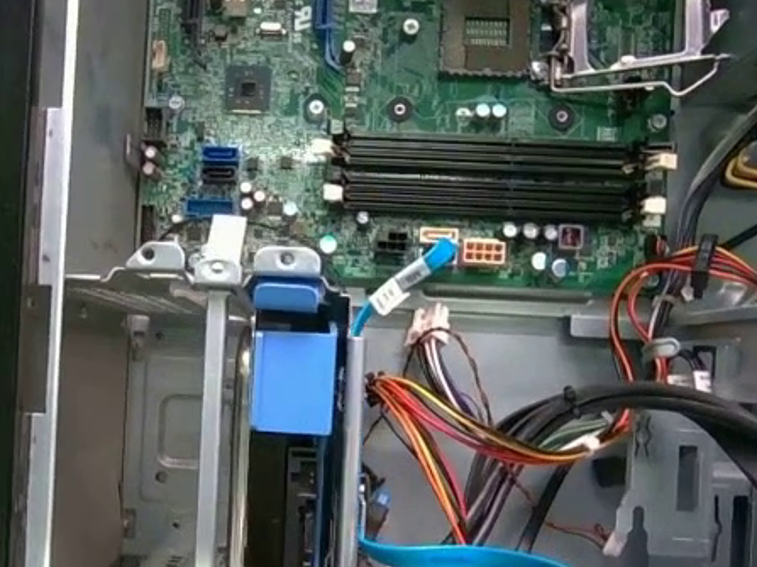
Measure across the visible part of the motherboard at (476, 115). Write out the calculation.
Physical size: about 23.9 cm
Opposite edges: (147, 112), (668, 118)
Apparent size = sqrt((668 - 147)^2 + (118 - 112)^2) = 521 px
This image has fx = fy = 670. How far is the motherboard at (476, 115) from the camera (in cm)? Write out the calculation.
Distance from the camera = focal length * physical size / apparent size = 670 * 23.9 / 521 = 30.7 cm
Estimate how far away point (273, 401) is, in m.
0.173
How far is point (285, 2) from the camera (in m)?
0.313
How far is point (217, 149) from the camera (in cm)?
30.8
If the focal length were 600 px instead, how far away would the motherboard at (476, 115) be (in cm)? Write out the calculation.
Distance from the camera = focal length * physical size / apparent size = 600 * 23.9 / 521 = 27.5 cm
